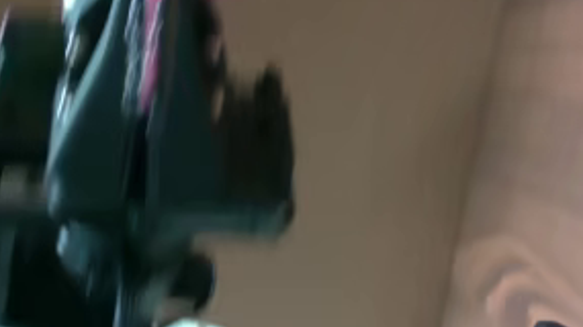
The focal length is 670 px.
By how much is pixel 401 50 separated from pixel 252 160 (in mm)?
723

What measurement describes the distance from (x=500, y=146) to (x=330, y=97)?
219 mm

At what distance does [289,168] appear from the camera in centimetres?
20.8

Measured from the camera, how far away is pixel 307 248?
0.95 meters

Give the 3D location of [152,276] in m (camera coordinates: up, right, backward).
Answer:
(-0.041, -0.051, -0.242)

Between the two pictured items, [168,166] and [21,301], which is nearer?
[168,166]

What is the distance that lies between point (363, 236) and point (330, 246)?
47 millimetres

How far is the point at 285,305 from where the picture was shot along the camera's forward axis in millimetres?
965

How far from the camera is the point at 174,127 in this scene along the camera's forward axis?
0.524 feet

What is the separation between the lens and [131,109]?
0.15 meters

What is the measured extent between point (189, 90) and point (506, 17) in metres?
0.81

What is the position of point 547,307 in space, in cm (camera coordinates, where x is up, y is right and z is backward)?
(-14.3, 25.3, -71.9)

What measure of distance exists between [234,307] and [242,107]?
771 millimetres

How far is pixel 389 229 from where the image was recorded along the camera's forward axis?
0.95m

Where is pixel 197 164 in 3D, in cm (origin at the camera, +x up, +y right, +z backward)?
(0.0, -2.5, -17.0)

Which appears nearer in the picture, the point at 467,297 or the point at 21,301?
the point at 21,301

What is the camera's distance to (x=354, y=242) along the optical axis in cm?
95.1

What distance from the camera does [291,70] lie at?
2.907 ft

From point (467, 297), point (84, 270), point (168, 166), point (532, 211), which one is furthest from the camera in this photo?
point (467, 297)

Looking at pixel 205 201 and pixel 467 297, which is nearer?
pixel 205 201

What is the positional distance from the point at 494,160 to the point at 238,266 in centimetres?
36.6

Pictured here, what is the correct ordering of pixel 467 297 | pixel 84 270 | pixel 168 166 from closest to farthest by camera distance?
1. pixel 168 166
2. pixel 84 270
3. pixel 467 297

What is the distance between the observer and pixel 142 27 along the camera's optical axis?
144 millimetres
